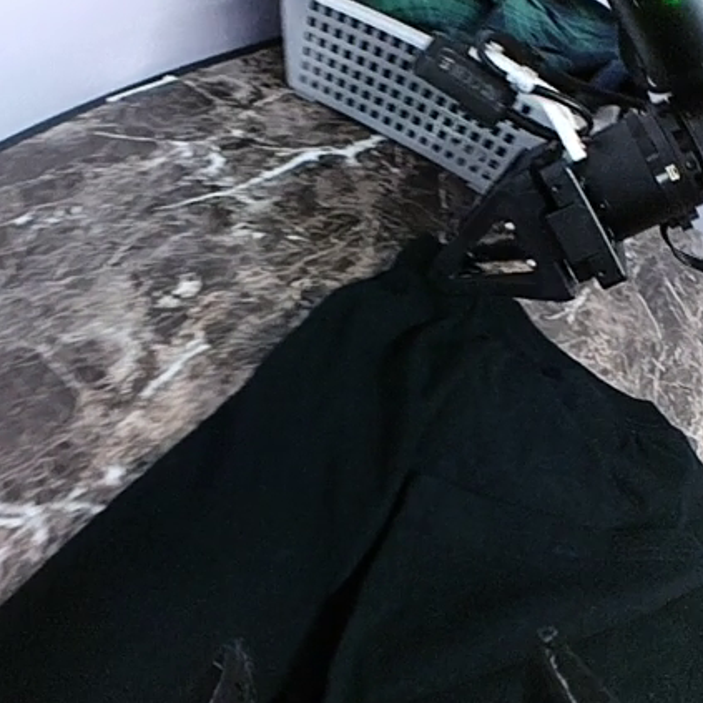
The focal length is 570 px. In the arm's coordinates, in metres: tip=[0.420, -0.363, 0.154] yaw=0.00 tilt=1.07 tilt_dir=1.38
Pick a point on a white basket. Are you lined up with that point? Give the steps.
White basket: at (349, 55)
Where the gripper would land if lowered straight down: (281, 688)
Gap right in the picture: about 0.001 m
Gap up in the picture: about 0.370 m
Picture right, in the arm's axes = (cos(yaw), sin(yaw)) = (cos(0.00), sin(0.00)) = (1.000, 0.000)
Picture up, in the arm's axes = (-sin(yaw), cos(yaw)) = (0.000, 1.000)
Move = gap right * picture right + gap up * picture up = 0.001 * (1.000, 0.000) + 0.370 * (0.000, 1.000) = (0.001, 0.370) m
Goal = tip + move = (0.420, -0.363) + (0.001, 0.370) = (0.421, 0.007) m
Length of the move = sqrt(0.001^2 + 0.370^2) = 0.370 m
Lined up (within 0.02 m)? 0.370 >= 0.02, so no
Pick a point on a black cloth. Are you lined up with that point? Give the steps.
Black cloth: at (419, 491)
Where the gripper would land if lowered straight down: (281, 688)
Gap right in the picture: about 0.056 m
Gap up in the picture: about 0.089 m
Picture right, in the arm's axes = (cos(yaw), sin(yaw)) = (cos(0.00), sin(0.00)) = (1.000, 0.000)
Picture up, in the arm's axes = (-sin(yaw), cos(yaw)) = (0.000, 1.000)
Move = gap right * picture right + gap up * picture up = 0.056 * (1.000, 0.000) + 0.089 * (0.000, 1.000) = (0.056, 0.089) m
Goal = tip + move = (0.420, -0.363) + (0.056, 0.089) = (0.476, -0.274) m
Length of the move = sqrt(0.056^2 + 0.089^2) = 0.105 m
Lined up (within 0.02 m)? 0.105 >= 0.02, so no
